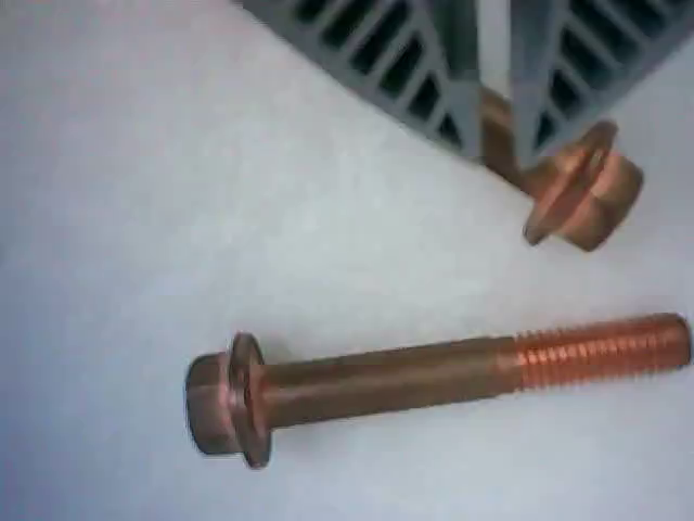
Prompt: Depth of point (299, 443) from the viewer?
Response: 16.1 centimeters

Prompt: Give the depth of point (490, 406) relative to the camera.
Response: 16.4 centimeters

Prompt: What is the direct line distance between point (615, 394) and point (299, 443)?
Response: 10.7 centimeters

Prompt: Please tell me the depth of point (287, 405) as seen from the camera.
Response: 14.0 centimeters

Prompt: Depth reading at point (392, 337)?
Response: 17.3 centimeters

